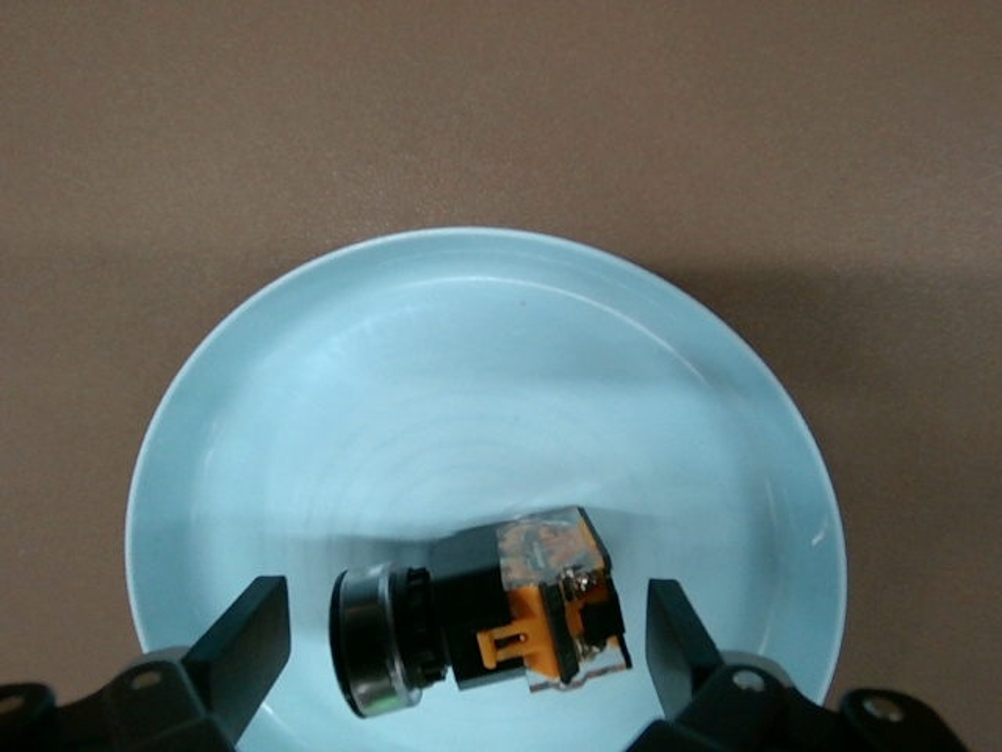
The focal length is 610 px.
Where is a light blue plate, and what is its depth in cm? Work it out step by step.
Pixel: (429, 383)
Edge pixels: (132, 490), (830, 490)
Apparent size = 830 − 132 = 698 px
True size ≈ 17.6 cm
Depth = focal length × true size ÷ apparent size = 610 × 17.6 ÷ 698 = 15.4 cm
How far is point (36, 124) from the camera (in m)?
0.162
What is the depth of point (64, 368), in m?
0.174
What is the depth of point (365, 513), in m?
0.169
